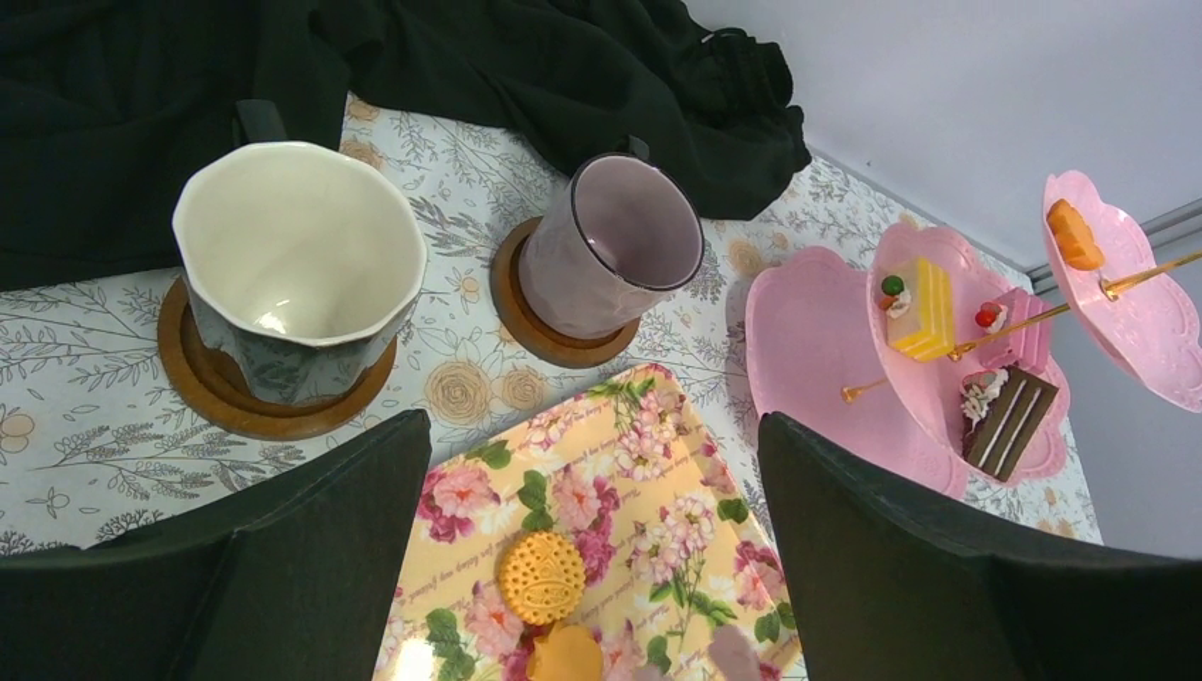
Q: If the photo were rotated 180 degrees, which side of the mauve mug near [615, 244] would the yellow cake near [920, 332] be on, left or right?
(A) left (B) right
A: (A)
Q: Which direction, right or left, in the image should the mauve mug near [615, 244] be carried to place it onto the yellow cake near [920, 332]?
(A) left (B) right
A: (B)
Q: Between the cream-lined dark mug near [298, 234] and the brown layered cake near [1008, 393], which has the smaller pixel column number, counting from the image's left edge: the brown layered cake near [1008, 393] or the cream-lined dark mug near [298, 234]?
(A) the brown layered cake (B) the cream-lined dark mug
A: (B)
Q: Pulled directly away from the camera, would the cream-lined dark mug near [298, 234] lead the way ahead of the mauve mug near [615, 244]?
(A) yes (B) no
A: (B)
